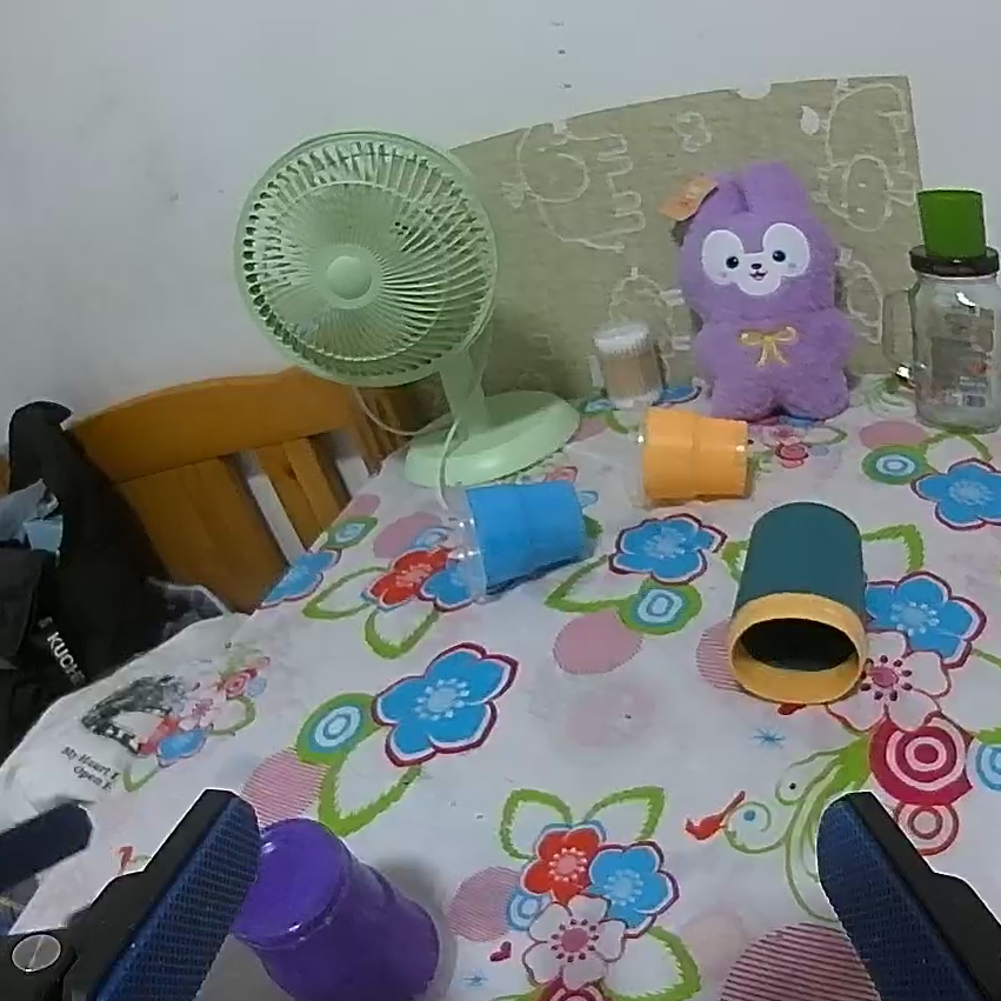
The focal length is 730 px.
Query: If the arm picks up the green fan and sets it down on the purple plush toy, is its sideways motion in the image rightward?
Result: Yes
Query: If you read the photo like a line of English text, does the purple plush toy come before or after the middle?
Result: After
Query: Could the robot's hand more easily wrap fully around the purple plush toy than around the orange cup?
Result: No
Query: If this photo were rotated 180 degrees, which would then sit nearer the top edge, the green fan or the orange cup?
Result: The orange cup
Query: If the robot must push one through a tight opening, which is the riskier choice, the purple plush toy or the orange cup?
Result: The purple plush toy
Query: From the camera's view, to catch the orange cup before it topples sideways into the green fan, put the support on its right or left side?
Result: Left
